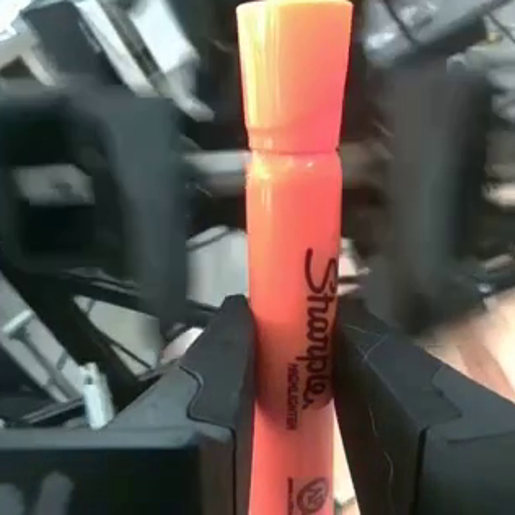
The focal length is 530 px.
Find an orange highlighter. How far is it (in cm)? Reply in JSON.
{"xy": [294, 26], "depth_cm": 7.7}
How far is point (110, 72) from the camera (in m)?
3.68
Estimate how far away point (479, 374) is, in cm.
45.5
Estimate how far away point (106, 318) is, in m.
0.60
